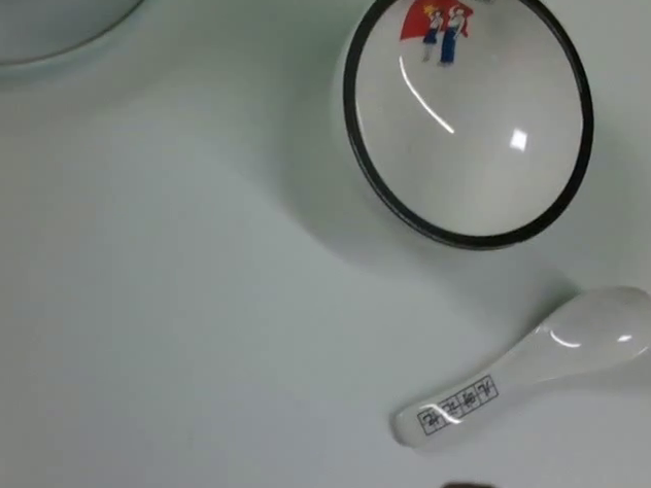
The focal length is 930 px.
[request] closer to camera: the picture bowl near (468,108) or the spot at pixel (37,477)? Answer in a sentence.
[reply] Between the picture bowl near (468,108) and the spot at pixel (37,477), the one closer to the camera is the spot at pixel (37,477).
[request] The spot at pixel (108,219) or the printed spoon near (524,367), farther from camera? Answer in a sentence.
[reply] For the spot at pixel (108,219) versus the printed spoon near (524,367), the deeper object is the printed spoon near (524,367).
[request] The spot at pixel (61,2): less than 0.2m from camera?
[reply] no
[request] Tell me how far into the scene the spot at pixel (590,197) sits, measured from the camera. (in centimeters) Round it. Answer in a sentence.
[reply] The spot at pixel (590,197) has a depth from the camera of 49cm.
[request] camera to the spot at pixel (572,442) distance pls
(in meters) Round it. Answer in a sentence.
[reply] From the lens, the spot at pixel (572,442) is about 0.47m away.
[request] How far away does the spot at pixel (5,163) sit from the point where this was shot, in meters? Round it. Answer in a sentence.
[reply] In camera coordinates, the spot at pixel (5,163) has a depth of 0.36m.
